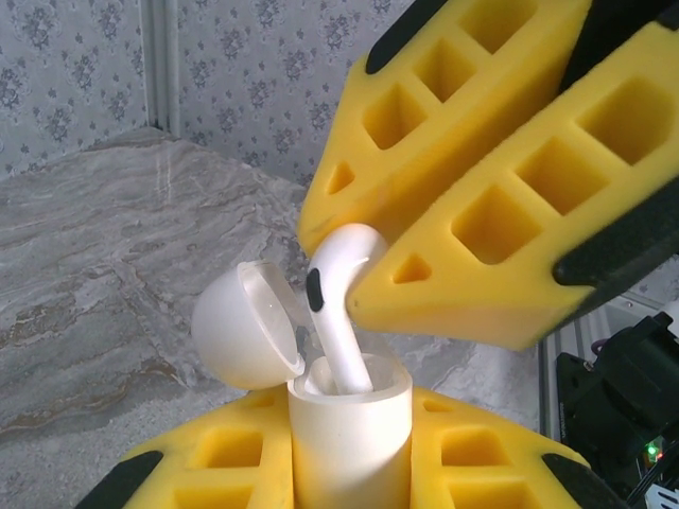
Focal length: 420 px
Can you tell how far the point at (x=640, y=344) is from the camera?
32.1 centimetres.

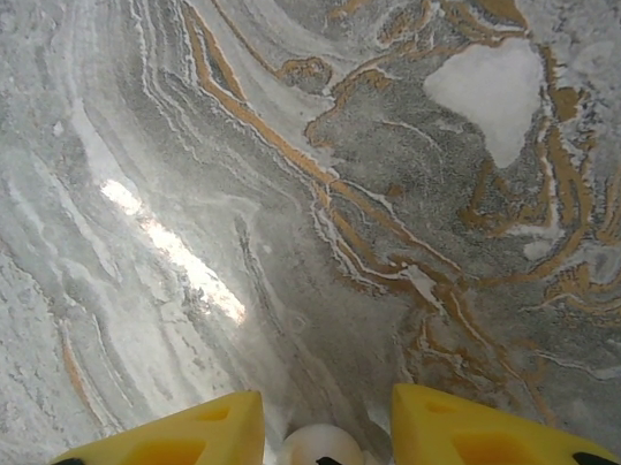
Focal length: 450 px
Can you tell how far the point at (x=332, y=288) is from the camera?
9.2 centimetres.

